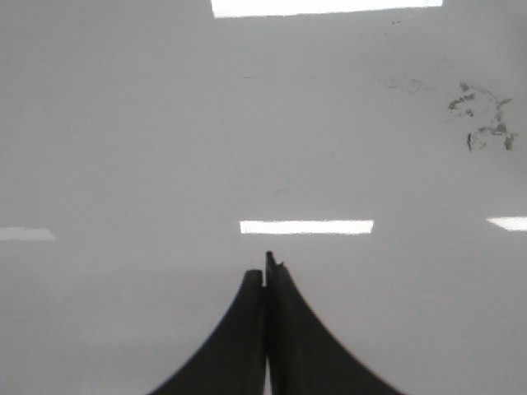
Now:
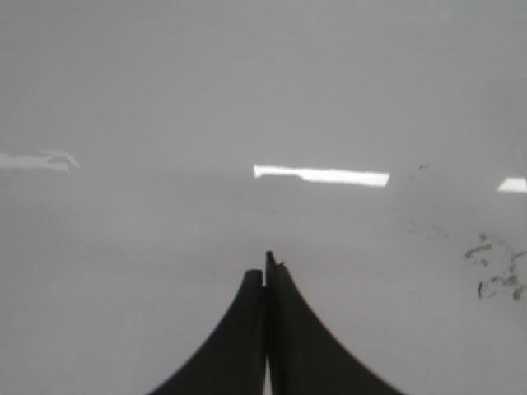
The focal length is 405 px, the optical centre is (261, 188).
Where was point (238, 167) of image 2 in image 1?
[208, 37]
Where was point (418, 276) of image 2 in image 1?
[403, 132]
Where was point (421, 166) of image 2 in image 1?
[393, 23]
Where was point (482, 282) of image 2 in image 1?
[470, 134]
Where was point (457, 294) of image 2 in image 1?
[446, 148]
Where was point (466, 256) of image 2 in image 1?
[450, 108]
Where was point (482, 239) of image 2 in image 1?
[464, 89]
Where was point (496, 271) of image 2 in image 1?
[483, 120]
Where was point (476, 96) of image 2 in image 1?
out of view
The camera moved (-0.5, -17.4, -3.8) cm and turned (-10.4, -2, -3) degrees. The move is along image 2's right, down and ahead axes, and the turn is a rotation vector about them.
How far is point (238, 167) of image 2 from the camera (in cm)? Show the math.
In image 1: (208, 37)
Lens distortion: small
With the camera's turn undone = (208, 37) rotated by (10.4, 2, 3) degrees = (229, -56)
Disparity in y = -56 - 167 = -223 px
Pixels from centre = -56 - 188 = -244 px
Depth = (focal length · move down - pixels from centre · move ahead) / disparity = (405 · (-17.4) - (-244) · (-3.8)) / (-223) = (-7047 - 927.2) / (-223) = -7974.2 / (-223) = 35.8 cm
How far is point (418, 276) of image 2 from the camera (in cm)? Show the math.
In image 1: (403, 132)
Lens distortion: small
With the camera's turn undone = (403, 132) rotated by (10.4, 2, 3) degrees = (430, 61)
Disparity in y = 61 - 276 = -215 px
Pixels from centre = 61 - 188 = -127 px
Depth = (focal length · move down - pixels from centre · move ahead) / disparity = (405 · (-17.4) - (-127) · (-3.8)) / (-215) = (-7047 - 482.6) / (-215) = -7529.6 / (-215) = 35.0 cm
